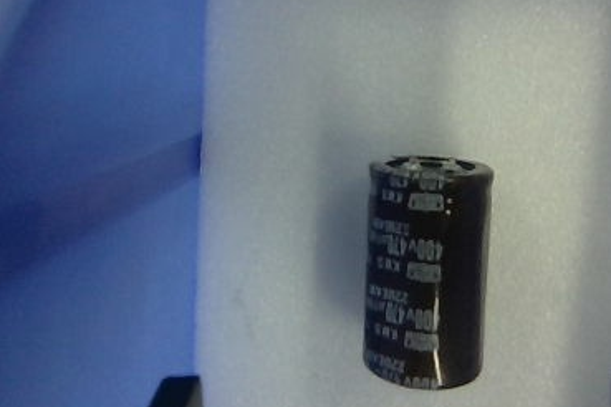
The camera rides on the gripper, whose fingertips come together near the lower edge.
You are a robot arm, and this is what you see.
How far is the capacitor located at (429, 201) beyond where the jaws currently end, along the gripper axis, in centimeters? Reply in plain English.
I'd say 1.9 centimeters.
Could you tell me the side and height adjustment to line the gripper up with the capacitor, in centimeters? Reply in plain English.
I'd say 0.7 centimeters to the right and 3.7 centimeters up.
